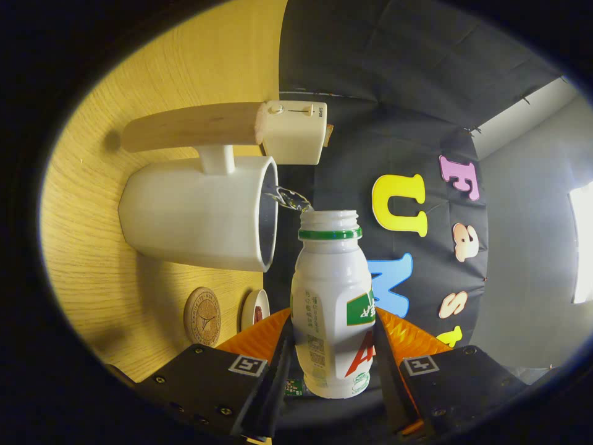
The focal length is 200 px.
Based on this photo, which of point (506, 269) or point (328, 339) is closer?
point (328, 339)

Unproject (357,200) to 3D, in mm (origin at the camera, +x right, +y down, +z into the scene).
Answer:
(218, -92, 699)

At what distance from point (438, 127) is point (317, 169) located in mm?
695

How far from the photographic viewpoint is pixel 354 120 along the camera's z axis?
0.727 metres

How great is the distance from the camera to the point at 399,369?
5.5 centimetres

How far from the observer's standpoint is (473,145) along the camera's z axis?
0.731 meters

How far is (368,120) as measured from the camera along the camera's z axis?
0.726 m

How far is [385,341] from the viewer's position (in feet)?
0.276

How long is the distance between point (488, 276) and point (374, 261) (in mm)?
1362

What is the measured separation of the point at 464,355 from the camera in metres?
0.045

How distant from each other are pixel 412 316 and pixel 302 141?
0.829 metres

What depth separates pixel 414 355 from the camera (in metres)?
0.063

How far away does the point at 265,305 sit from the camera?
0.436 metres

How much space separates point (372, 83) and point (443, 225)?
752 millimetres

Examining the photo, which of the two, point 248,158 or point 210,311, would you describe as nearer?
point 248,158

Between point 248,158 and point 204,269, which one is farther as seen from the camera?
point 204,269

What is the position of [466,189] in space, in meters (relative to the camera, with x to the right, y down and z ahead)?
(0.789, -0.197, 0.703)

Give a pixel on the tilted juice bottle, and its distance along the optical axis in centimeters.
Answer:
(332, 309), 9.4 centimeters

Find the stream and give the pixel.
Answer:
(288,199)
